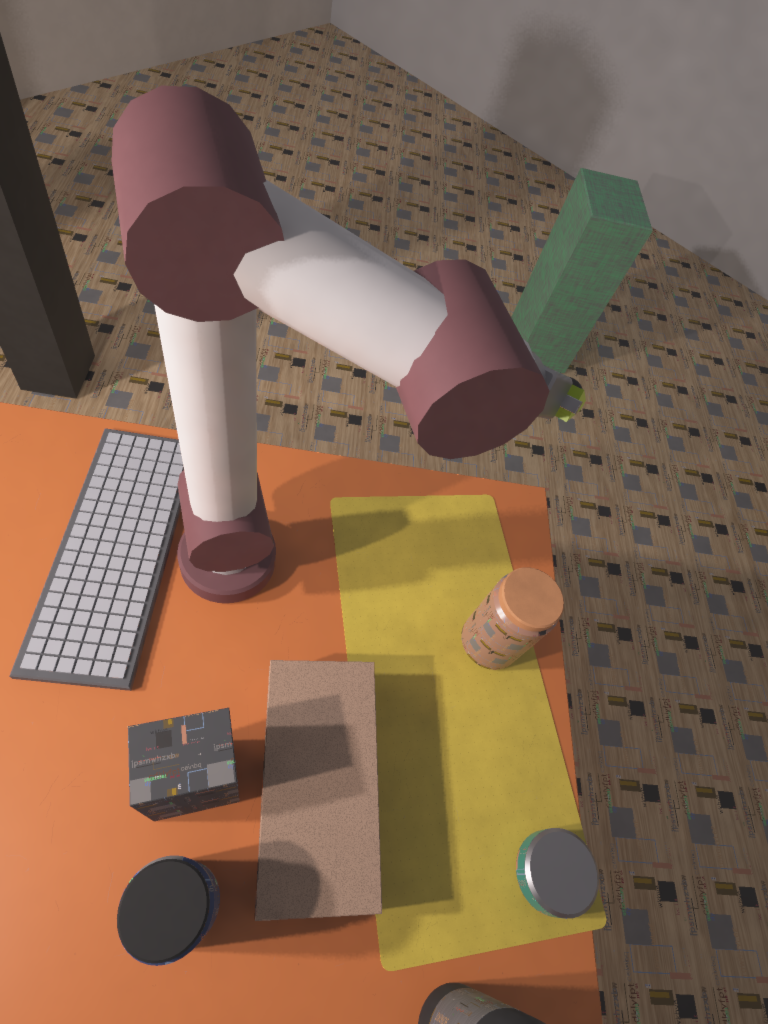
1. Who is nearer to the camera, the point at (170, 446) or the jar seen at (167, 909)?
jar seen at (167, 909)
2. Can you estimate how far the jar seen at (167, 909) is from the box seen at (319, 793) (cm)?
17.5
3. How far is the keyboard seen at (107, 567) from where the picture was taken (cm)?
75.8
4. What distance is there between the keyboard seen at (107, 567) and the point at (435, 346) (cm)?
55.9
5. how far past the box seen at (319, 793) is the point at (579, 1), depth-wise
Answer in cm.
185.1
